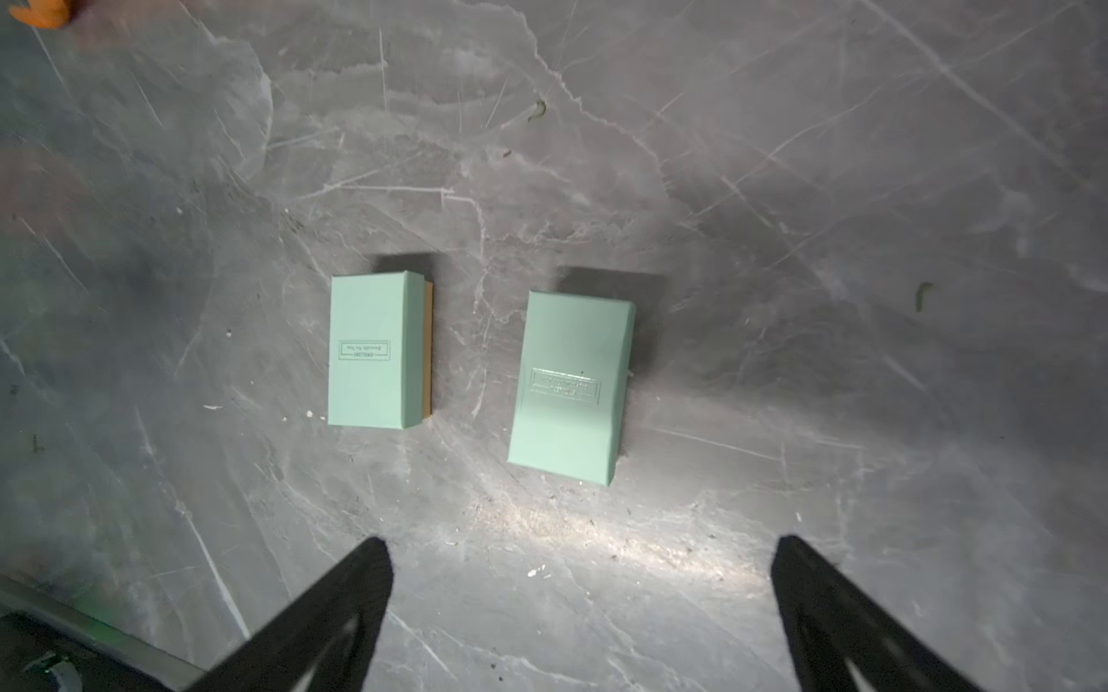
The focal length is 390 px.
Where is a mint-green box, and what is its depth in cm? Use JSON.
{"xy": [571, 392], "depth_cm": 18.3}
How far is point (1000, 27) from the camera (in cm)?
16.4
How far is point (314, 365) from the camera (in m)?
0.259
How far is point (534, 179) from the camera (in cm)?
21.9
